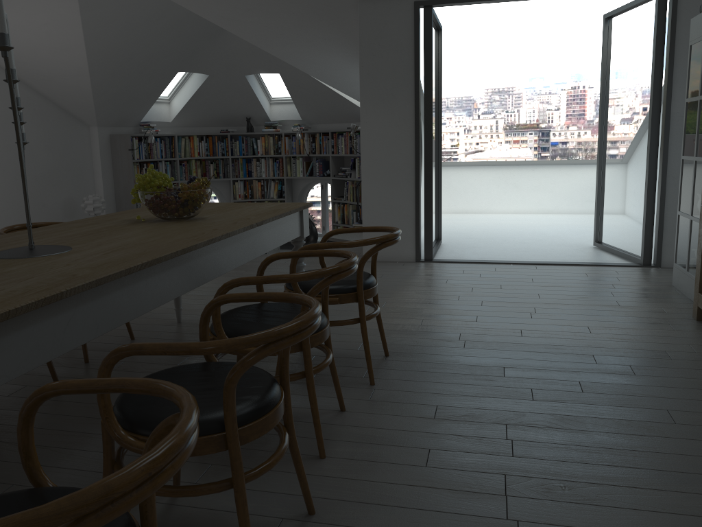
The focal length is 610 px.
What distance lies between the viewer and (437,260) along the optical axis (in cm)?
589

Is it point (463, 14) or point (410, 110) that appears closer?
point (410, 110)

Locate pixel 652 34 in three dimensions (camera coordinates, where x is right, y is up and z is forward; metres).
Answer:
(13.36, 9.33, 26.94)

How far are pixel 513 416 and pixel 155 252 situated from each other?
161 cm

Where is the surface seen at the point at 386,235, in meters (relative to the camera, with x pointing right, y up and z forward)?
(0.17, 0.05, 2.88)

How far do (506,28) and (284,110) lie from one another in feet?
44.0

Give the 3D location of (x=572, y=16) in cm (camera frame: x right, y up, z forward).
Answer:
(732, 754, 2007)

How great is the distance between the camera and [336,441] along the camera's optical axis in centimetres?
240

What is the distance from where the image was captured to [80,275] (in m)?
1.79

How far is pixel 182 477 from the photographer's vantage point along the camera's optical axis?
217 cm

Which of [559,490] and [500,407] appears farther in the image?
[500,407]

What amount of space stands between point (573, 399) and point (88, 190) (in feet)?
26.5

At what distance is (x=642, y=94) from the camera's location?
2731 cm

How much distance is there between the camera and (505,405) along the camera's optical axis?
2.70 m

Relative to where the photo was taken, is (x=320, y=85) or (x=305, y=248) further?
(x=320, y=85)

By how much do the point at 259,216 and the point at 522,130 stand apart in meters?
19.8

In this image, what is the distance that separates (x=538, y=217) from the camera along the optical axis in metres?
8.99

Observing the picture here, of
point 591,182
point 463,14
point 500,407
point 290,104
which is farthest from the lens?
point 463,14

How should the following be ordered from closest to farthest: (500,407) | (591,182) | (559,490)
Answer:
(559,490) < (500,407) < (591,182)

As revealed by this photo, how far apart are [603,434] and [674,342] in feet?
4.40

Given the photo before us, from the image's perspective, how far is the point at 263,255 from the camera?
21.1ft

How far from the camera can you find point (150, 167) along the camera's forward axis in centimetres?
301

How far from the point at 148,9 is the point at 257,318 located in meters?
5.68
